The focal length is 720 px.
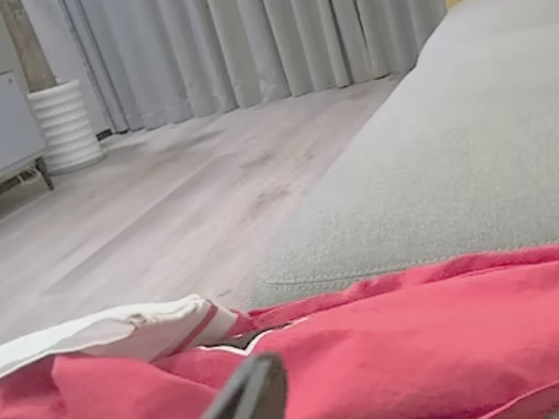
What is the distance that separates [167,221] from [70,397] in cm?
195.4

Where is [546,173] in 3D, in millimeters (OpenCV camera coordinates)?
(228, -33, 598)

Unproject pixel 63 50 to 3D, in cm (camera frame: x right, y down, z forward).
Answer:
(-105.1, -77.5, 400.0)

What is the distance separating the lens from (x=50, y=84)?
11.361ft

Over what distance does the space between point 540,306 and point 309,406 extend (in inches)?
4.99

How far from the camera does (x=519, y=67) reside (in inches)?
41.01

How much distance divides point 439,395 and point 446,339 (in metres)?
0.028

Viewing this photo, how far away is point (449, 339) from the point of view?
10.76 inches

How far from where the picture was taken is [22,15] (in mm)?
3386

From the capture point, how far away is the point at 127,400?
262 millimetres

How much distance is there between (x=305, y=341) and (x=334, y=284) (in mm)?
317

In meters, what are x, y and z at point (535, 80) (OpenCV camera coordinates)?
(0.335, -0.172, 0.934)

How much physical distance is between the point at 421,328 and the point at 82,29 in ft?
13.195

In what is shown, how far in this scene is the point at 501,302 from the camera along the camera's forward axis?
0.323 meters

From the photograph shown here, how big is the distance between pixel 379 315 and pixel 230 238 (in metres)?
1.611

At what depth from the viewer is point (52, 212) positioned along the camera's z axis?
2.751 meters

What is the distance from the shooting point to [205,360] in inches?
11.60

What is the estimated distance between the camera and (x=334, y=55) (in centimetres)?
371.4
